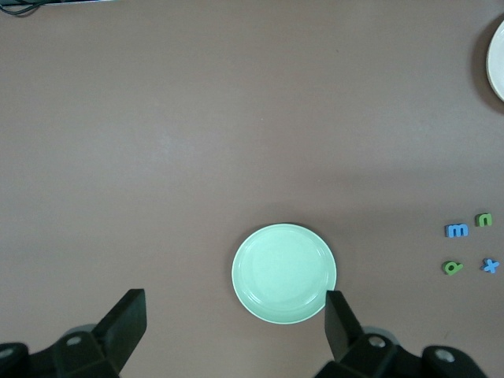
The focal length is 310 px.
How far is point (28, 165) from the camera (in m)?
0.605
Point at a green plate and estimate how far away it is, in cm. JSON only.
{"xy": [284, 265], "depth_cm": 60.4}
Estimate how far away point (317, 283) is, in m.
0.601
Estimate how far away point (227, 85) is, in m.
0.577
